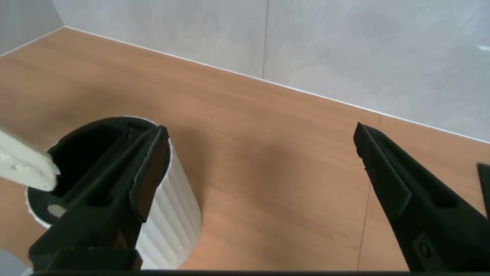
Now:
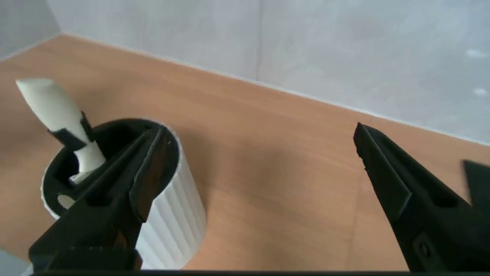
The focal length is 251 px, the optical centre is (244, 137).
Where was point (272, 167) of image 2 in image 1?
[277, 168]
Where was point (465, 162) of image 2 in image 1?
[478, 166]
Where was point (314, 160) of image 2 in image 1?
[320, 161]
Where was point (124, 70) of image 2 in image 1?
[126, 65]
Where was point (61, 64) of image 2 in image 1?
[63, 59]
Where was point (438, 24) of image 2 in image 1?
[456, 18]
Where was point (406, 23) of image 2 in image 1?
[421, 17]
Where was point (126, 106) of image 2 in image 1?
[127, 102]
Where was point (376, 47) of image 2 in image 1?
[387, 43]
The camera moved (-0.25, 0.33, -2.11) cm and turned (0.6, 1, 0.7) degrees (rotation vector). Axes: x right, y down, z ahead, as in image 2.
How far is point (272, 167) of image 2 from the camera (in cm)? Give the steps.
Same point in image 1: (277, 168)
Lens distortion: small
With the camera's turn undone = (277, 168) rotated by (-0.6, -1, -0.7) degrees = (273, 170)
Disparity in y = 170 - 167 = 3 px, too small to triangulate
Estimated depth ≈ 54.6 cm
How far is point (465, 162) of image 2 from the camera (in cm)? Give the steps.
Same point in image 1: (478, 166)
Lens distortion: small
With the camera's turn undone = (478, 166) rotated by (-0.6, -1, -0.7) degrees = (471, 165)
Disparity in x = 471 - 465 = 6 px, too small to triangulate
Estimated depth ≈ 55.0 cm
